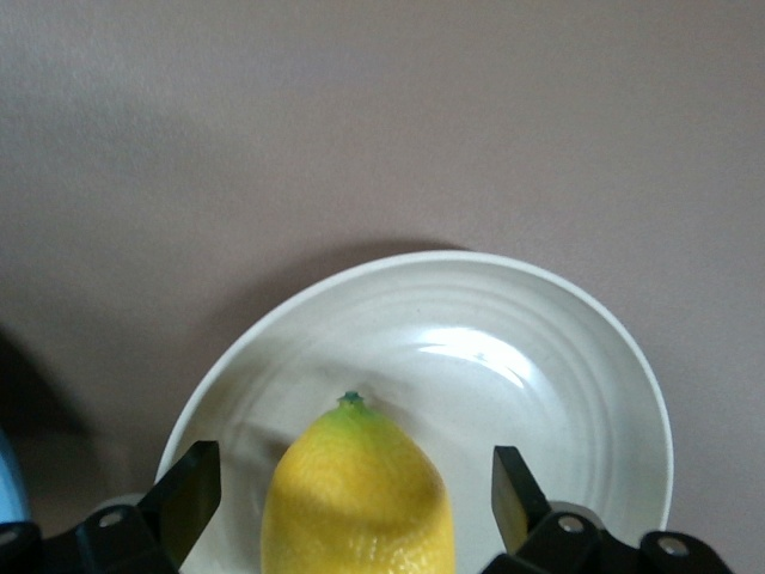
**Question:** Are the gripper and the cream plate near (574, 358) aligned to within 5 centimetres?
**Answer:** no

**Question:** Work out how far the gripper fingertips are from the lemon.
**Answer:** roughly 3.5 centimetres

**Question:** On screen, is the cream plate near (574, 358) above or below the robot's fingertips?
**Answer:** above

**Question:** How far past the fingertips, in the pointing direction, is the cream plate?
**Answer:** roughly 2.0 centimetres

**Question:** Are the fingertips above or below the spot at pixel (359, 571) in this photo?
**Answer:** above

